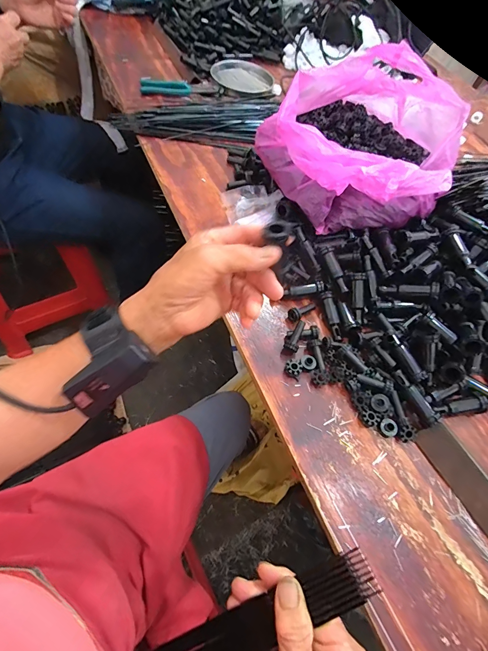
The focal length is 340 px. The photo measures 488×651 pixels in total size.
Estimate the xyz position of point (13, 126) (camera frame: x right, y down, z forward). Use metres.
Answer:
(-0.526, -0.454, 0.764)

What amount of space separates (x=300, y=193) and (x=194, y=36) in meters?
0.585

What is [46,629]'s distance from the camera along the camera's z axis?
8.53 inches

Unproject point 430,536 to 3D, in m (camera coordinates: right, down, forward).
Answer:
(0.181, 0.205, 0.326)

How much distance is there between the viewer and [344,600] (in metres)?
0.235

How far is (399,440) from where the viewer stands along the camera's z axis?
0.369 meters

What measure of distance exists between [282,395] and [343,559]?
167 mm

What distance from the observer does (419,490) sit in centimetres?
34.7

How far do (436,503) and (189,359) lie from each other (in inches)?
35.15

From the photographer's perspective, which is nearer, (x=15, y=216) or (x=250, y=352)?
(x=250, y=352)

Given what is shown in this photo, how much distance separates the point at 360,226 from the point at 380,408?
0.803 feet

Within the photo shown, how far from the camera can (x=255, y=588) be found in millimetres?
266

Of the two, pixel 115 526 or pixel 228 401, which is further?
pixel 228 401

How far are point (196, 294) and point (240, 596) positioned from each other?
244 mm

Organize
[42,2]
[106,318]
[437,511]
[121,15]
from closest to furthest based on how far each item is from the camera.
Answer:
[106,318]
[437,511]
[42,2]
[121,15]

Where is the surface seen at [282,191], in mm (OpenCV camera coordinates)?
(56, -194, 487)

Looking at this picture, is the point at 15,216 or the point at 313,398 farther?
the point at 15,216

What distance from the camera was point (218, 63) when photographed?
2.417 feet

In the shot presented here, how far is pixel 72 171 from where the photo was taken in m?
0.874

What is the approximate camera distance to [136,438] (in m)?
0.481

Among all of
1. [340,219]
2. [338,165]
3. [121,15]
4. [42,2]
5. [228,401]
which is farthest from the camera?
[121,15]

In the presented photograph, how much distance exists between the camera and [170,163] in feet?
1.831

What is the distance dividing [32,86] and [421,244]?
1.178 meters
